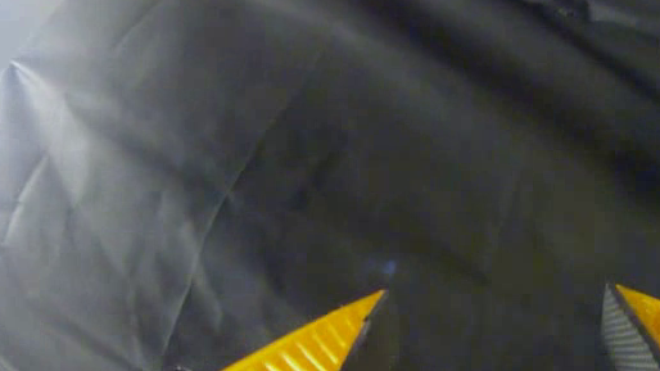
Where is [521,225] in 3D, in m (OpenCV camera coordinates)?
(0.282, 0.074, 0.583)

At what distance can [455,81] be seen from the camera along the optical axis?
67.4 cm

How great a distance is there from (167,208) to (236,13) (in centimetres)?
43.1

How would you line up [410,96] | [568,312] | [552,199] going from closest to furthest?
[568,312] → [552,199] → [410,96]

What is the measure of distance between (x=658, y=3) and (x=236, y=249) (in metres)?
0.981

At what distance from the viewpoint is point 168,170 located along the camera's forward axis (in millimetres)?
677

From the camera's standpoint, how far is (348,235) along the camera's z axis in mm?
610

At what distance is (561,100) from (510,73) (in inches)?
4.43

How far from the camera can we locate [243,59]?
2.379ft

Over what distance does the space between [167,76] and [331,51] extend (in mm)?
320

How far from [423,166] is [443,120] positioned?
9.8 centimetres

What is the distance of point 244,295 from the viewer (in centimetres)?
60.1

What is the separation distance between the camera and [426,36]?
721mm

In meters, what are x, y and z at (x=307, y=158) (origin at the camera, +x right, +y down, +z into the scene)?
(-0.036, -0.046, 0.656)

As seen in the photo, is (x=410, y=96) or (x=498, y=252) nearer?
(x=498, y=252)

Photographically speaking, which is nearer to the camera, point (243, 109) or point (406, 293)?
point (406, 293)

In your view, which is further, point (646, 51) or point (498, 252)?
point (646, 51)

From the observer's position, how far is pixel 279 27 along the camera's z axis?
2.432 feet

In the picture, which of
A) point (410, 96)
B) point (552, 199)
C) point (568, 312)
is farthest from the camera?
point (410, 96)

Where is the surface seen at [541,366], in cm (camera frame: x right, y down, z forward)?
(26.5, 30.8, 49.6)

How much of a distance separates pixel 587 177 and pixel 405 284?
0.361 meters

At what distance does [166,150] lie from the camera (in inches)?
27.07

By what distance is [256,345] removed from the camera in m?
0.576
